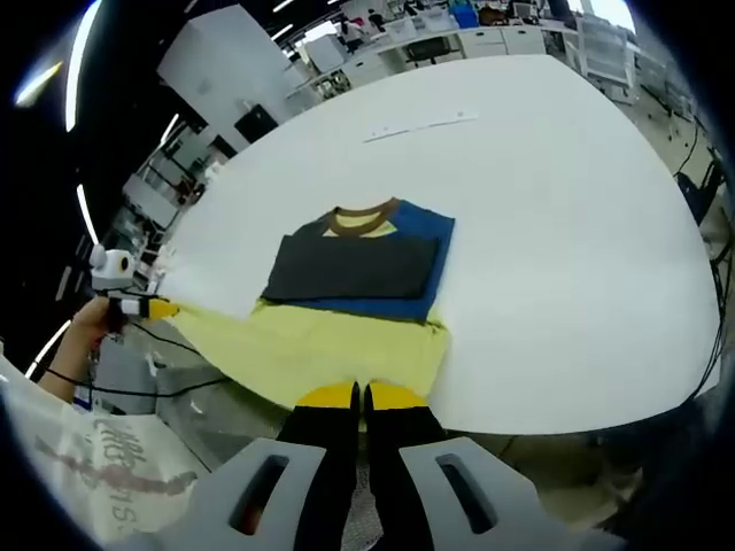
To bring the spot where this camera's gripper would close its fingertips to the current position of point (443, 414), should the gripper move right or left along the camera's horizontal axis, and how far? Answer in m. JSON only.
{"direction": "right", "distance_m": 0.075}

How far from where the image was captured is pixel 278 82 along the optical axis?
220.5 centimetres

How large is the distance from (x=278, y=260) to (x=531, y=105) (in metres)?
0.685

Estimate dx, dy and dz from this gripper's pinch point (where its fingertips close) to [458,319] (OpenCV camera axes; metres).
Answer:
(0.100, -0.005, 0.134)

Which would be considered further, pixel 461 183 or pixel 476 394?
pixel 461 183

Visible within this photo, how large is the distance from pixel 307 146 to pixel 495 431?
2.918ft

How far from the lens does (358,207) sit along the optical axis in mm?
441

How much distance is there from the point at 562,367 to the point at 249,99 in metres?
3.311

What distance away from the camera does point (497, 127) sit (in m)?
0.373

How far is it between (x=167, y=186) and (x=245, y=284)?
344.99 inches

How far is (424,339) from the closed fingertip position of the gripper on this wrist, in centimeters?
15.2

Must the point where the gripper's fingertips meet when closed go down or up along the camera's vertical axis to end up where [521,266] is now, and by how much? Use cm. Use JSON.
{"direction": "up", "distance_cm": 6.6}

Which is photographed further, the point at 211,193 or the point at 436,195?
the point at 211,193

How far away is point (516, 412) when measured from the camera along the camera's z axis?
180 millimetres

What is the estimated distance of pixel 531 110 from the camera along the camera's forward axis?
0.350m

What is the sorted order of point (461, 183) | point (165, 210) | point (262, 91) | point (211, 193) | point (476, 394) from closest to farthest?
1. point (476, 394)
2. point (461, 183)
3. point (211, 193)
4. point (262, 91)
5. point (165, 210)

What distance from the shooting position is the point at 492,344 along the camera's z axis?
0.229 meters

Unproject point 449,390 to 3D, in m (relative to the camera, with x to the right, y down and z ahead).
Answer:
(0.094, 0.123, 0.228)

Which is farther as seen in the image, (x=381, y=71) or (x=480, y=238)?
(x=381, y=71)

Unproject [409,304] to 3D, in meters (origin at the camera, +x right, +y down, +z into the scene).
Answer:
(0.058, 0.036, 0.295)

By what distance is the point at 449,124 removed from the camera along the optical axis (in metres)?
0.445

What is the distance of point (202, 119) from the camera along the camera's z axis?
7.703 ft

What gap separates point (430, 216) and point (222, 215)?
2.813ft

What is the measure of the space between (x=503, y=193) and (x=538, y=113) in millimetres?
300

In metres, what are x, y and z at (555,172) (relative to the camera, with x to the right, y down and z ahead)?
(0.309, -0.165, 0.270)

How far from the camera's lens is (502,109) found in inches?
15.46

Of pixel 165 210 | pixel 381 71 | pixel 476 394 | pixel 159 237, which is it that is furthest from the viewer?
pixel 165 210
